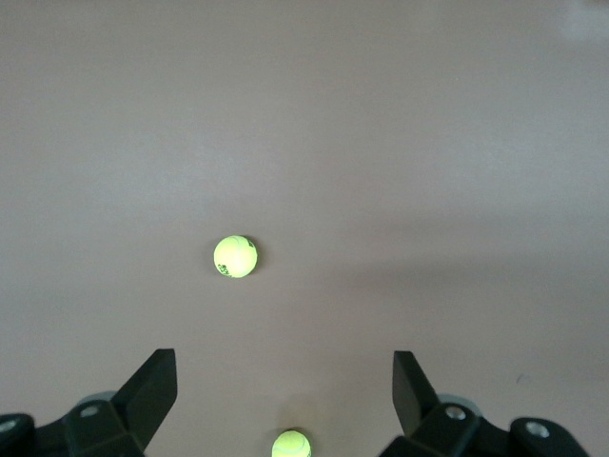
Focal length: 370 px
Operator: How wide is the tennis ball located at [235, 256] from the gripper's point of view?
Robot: Roughly 0.068 m
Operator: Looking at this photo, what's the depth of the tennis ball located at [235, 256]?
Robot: Roughly 0.579 m
